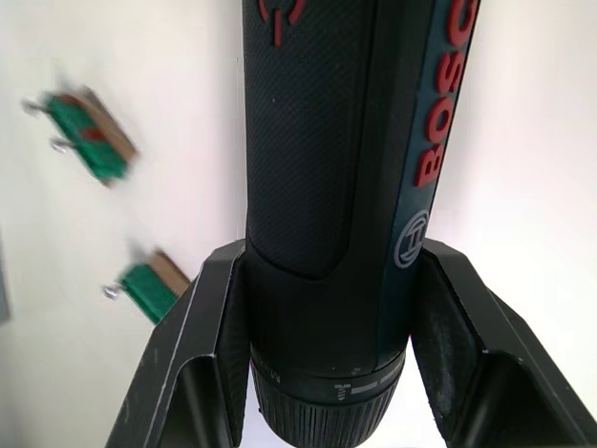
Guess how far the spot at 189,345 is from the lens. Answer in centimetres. 6.1 cm.
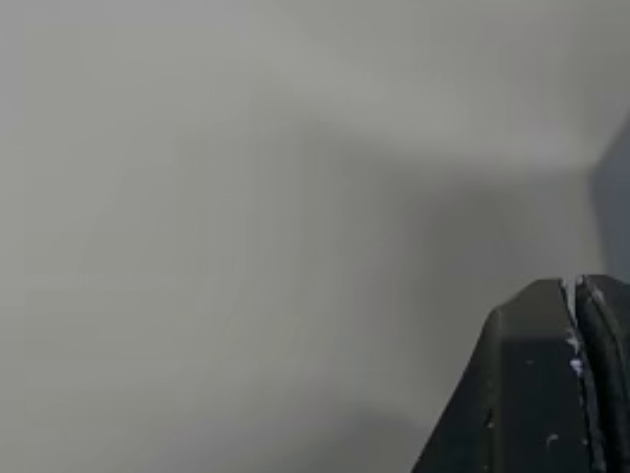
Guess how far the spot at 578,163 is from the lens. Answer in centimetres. 13.9 cm.
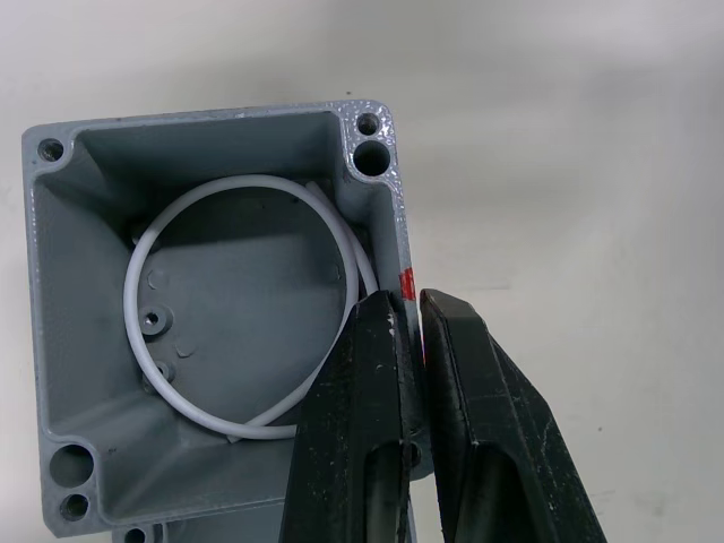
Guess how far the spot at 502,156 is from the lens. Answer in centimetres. 13.4 cm.
